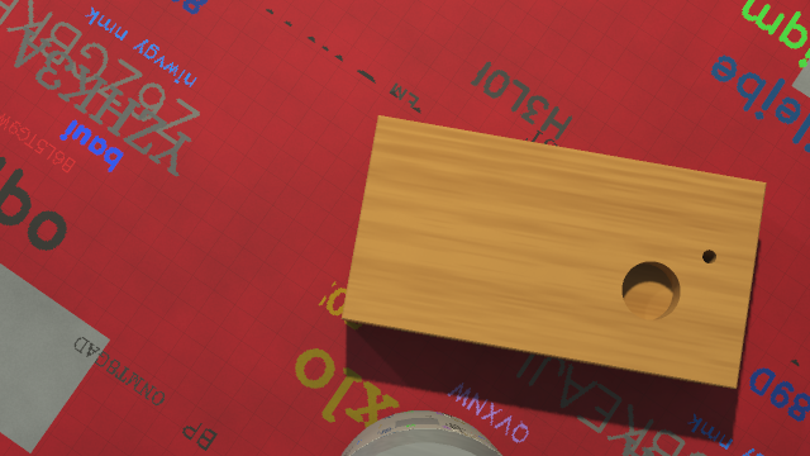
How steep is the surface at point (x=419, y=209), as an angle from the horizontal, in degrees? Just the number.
0
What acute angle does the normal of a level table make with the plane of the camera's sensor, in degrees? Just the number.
84
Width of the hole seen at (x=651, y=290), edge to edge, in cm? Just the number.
2.2
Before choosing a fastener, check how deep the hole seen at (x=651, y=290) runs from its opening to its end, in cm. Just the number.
1.3
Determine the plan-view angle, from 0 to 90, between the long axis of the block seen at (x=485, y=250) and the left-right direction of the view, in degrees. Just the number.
10
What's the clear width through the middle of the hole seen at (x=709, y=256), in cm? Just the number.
0.5
